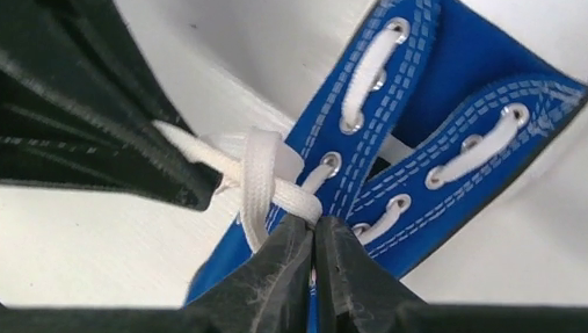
> What's the distance from my viewpoint to the spot at column 273, row 282? (Unit: centimetres)
The depth is 9.2 cm.
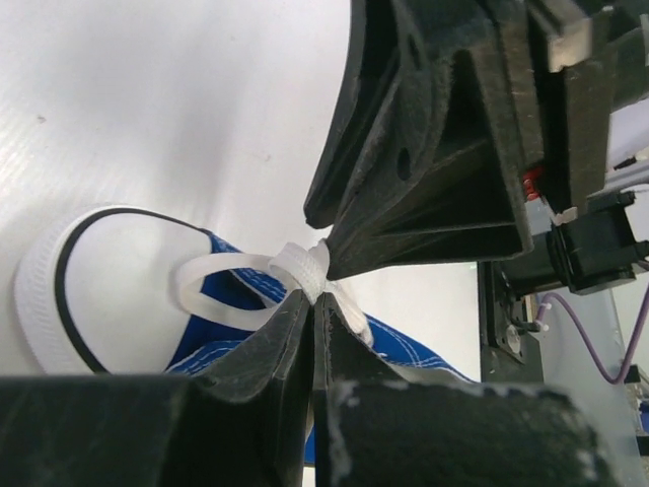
> What's the distance from my viewpoint to the spot at column 596, row 42? (Unit: centimetres)
The depth is 7.8 cm.
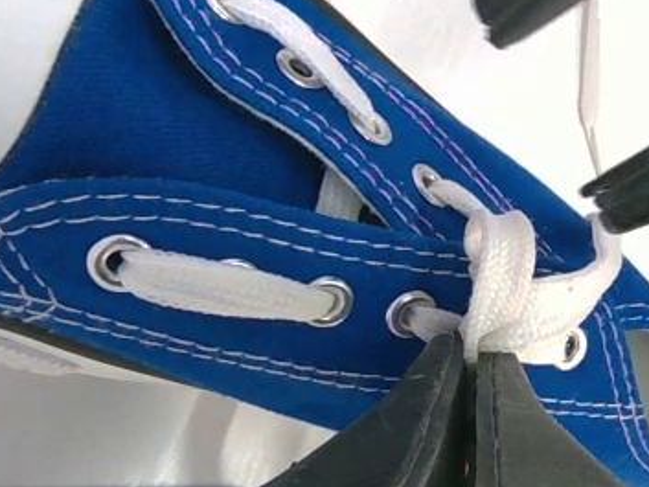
> What's the distance from my viewpoint to the spot at column 193, row 405? (Unit: centimetres)
The depth is 18.3 cm.
